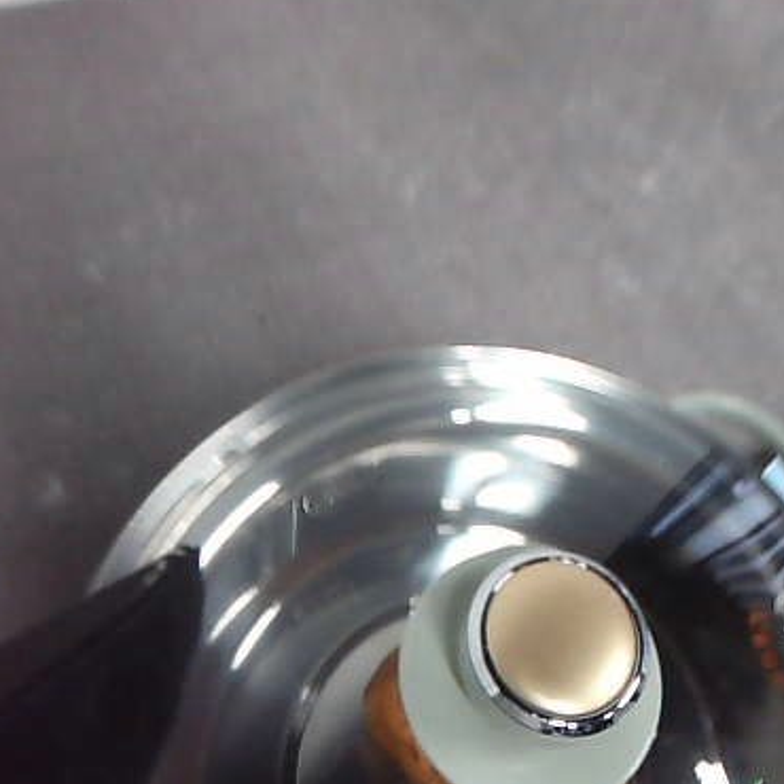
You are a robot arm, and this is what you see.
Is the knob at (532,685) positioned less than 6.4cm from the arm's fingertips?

No

